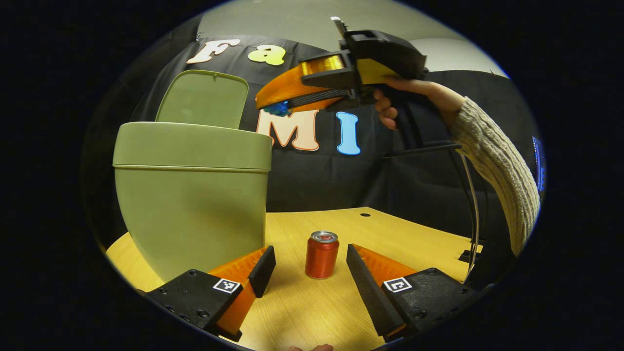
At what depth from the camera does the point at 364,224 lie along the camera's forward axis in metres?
0.600

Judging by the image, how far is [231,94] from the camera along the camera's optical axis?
0.257m

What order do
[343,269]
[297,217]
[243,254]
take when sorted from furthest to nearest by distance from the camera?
[297,217]
[343,269]
[243,254]

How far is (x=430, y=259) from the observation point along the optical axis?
26.2 cm

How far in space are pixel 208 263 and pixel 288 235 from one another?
0.348 m

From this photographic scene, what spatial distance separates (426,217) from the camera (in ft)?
2.346

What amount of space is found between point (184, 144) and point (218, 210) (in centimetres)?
8.0

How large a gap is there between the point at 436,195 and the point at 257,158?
0.973 metres

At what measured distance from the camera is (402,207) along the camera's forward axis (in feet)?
2.759

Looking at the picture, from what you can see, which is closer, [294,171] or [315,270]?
[315,270]

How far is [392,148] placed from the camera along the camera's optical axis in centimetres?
96.9

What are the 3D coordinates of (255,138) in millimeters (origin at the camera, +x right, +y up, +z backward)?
(-56, 47, -147)

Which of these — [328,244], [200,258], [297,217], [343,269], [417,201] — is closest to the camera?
[200,258]

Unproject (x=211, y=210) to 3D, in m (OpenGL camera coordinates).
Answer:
(-0.096, -0.034, -0.128)

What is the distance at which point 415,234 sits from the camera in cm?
45.1

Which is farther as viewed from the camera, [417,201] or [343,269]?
[417,201]

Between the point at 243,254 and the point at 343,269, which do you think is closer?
the point at 243,254

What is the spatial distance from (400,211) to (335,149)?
1.958 feet

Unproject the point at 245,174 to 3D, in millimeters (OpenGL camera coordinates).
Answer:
(-64, 6, -147)

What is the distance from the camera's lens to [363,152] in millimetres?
897

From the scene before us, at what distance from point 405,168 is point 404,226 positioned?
19.18 inches

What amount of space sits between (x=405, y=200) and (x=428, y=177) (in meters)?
0.221

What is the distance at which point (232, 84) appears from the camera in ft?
0.823
